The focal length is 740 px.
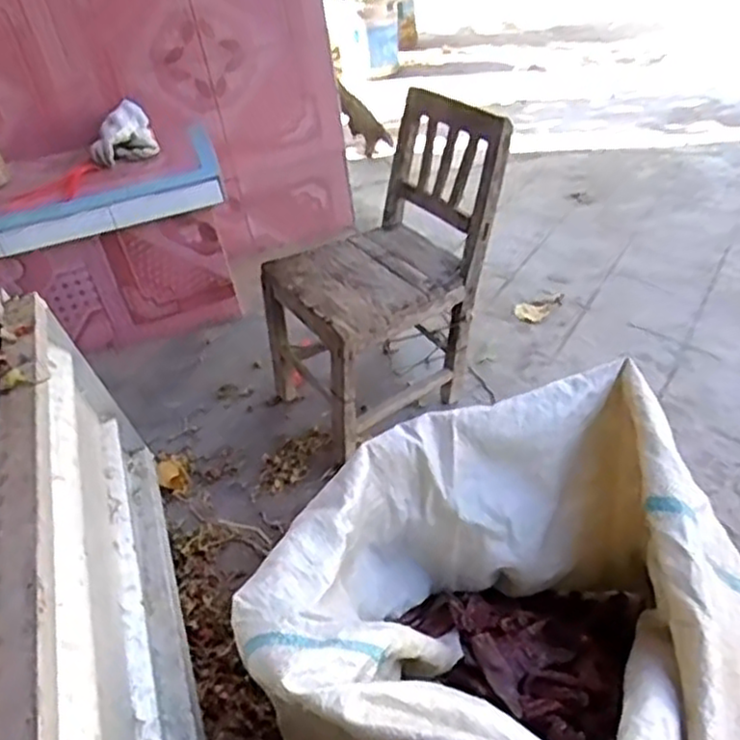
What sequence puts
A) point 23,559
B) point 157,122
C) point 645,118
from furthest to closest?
point 645,118 → point 157,122 → point 23,559

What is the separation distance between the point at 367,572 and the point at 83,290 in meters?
1.13

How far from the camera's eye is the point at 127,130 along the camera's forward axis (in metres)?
1.67

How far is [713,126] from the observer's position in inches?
90.00

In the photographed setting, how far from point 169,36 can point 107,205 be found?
43.1cm

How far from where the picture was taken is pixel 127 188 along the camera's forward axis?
5.230 feet

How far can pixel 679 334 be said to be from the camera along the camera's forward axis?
5.208ft

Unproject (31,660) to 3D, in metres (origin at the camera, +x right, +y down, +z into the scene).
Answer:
(-0.215, 0.184, 0.471)

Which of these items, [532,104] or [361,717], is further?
[532,104]

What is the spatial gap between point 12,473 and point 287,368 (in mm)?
938

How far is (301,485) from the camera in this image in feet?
4.56

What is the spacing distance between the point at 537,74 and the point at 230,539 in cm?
202.8

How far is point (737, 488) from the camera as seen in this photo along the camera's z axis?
128.8 centimetres

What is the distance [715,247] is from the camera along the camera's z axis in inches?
73.35

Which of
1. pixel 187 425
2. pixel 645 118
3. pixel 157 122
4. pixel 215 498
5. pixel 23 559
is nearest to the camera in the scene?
pixel 23 559

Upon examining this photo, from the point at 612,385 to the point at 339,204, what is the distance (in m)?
1.21

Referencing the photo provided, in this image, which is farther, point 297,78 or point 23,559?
point 297,78

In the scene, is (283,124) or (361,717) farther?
(283,124)

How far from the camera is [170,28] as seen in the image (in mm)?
1664

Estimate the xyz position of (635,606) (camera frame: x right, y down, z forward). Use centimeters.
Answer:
(38.2, 34.1, 106.8)

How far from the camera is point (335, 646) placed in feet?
2.16

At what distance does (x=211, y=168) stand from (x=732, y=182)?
4.565 feet

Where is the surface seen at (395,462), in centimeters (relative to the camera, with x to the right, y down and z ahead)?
(3.1, 11.1, 89.4)
